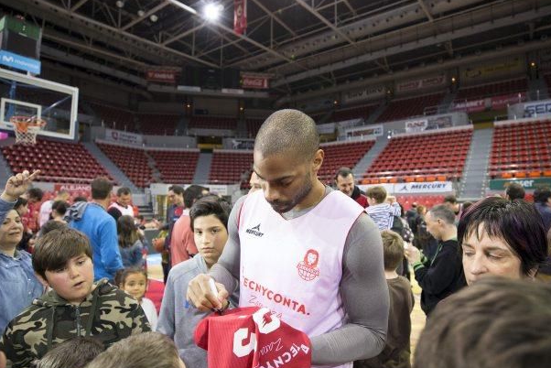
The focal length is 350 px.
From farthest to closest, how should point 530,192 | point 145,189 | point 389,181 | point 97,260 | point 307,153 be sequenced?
point 145,189 → point 389,181 → point 530,192 → point 97,260 → point 307,153

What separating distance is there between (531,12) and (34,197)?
59.3 feet

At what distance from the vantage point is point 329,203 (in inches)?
53.9

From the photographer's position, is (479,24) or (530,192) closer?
(530,192)

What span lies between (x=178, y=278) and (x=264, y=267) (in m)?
0.91

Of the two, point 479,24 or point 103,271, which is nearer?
point 103,271

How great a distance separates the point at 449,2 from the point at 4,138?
16.3 meters

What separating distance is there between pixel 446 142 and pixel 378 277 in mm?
17349

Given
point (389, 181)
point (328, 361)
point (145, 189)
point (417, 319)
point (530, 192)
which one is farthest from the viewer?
point (145, 189)

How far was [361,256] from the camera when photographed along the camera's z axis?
4.12ft

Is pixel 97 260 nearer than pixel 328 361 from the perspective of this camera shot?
No

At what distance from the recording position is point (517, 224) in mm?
1382

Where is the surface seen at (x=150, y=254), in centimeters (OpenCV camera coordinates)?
(-403, 230, 1141)

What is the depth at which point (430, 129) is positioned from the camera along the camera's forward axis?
17.8 meters

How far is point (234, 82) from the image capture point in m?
20.4

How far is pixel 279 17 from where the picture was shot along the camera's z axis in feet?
53.1

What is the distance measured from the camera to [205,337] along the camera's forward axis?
1208mm

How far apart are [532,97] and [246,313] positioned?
20089mm

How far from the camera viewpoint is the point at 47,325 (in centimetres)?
174

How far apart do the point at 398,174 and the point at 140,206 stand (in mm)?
12411

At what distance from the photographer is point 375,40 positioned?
17.7 metres

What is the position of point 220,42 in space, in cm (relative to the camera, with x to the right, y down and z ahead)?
(-299, -773, 1902)

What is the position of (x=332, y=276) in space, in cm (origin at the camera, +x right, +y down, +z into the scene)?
(22, 34, 128)
